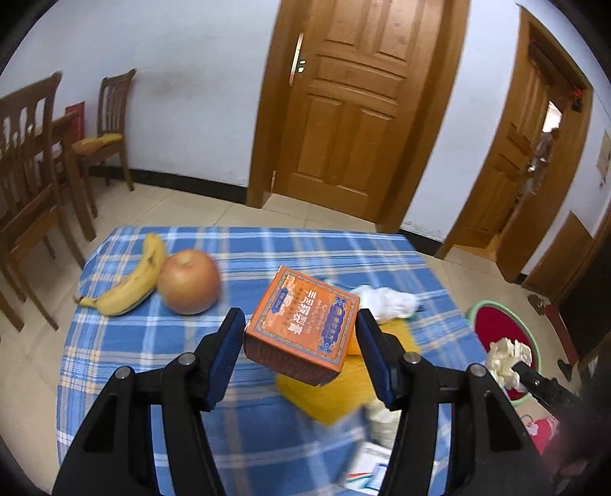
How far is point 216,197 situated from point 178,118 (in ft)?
1.99

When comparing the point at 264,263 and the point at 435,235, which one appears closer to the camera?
the point at 264,263

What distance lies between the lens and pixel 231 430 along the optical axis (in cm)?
15.1

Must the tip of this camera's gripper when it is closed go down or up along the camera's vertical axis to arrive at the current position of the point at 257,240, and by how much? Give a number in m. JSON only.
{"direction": "up", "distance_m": 0.054}

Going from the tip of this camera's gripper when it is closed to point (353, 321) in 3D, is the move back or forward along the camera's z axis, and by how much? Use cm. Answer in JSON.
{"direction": "back", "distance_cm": 2.5}

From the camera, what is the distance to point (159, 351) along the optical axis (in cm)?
18.8

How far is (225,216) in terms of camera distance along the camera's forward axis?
134.6cm

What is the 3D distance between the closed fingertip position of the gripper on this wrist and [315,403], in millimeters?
81

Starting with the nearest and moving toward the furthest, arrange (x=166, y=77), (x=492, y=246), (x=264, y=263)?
(x=264, y=263), (x=166, y=77), (x=492, y=246)

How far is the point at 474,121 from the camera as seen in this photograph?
87.8cm

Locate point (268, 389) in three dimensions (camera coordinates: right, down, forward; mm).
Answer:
(-32, 127, 191)

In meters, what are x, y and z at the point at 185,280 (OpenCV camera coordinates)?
(-0.110, 0.026, 0.201)

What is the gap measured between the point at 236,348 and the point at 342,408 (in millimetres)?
106

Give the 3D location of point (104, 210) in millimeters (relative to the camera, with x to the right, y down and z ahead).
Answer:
(-1364, -294, 1168)

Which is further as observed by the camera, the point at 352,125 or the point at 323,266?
the point at 352,125

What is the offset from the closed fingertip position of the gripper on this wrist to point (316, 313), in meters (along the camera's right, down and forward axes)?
(0.006, -0.007, -0.025)

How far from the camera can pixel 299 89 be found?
1.18m

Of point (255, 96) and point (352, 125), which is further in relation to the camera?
point (352, 125)

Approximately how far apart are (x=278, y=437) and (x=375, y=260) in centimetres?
30.4

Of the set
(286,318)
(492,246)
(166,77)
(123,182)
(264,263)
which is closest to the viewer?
(286,318)

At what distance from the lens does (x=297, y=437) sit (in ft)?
0.52

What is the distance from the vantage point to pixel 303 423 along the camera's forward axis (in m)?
0.17

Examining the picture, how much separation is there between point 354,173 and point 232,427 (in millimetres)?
1511

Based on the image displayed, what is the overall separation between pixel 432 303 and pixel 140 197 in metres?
1.77

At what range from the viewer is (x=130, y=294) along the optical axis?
0.20 m

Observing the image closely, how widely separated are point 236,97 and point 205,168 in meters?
0.51

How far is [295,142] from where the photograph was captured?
139.9cm
